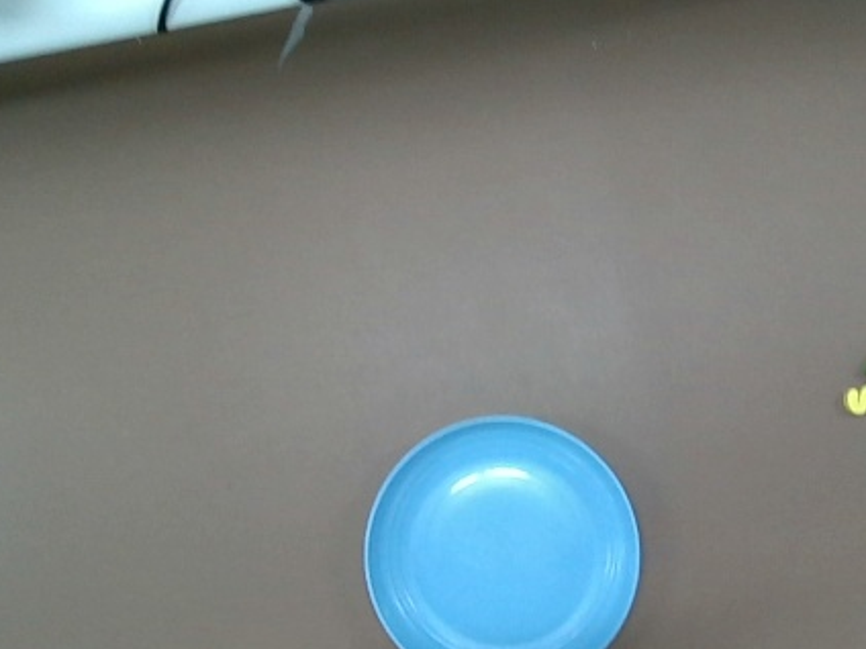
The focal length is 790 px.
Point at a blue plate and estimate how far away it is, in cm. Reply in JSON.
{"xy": [501, 547], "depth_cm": 58.5}
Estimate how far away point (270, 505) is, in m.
0.596
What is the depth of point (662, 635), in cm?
58.4
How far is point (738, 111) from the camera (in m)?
0.612
